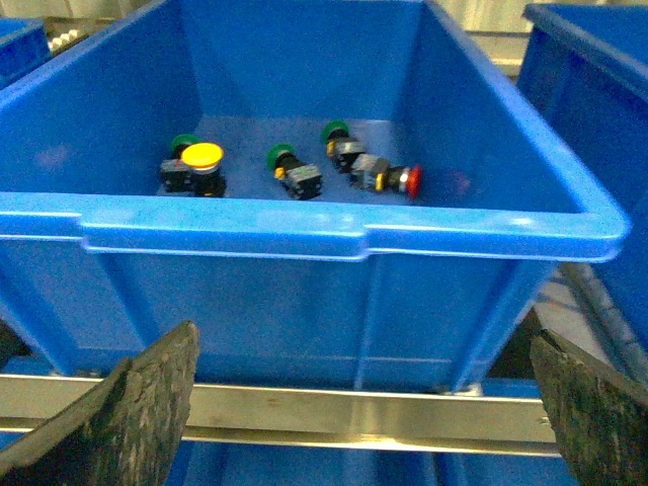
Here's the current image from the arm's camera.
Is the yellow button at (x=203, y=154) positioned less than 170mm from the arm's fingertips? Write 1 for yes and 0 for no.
0
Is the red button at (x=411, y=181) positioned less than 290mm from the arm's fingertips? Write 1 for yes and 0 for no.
0
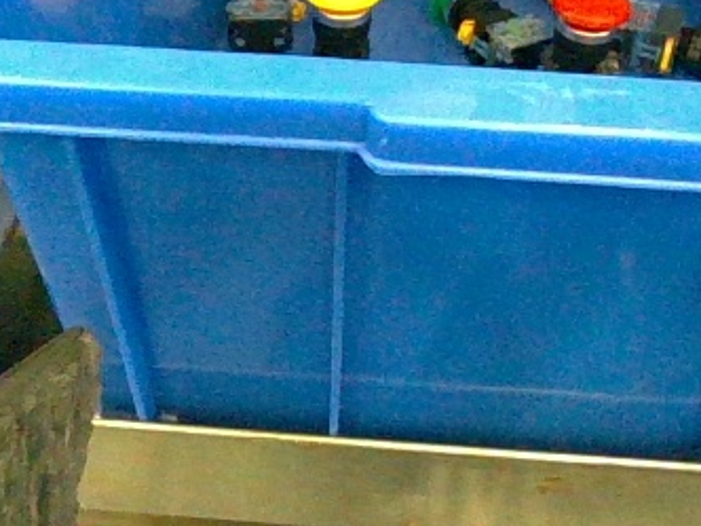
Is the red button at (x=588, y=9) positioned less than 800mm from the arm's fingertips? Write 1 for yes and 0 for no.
1
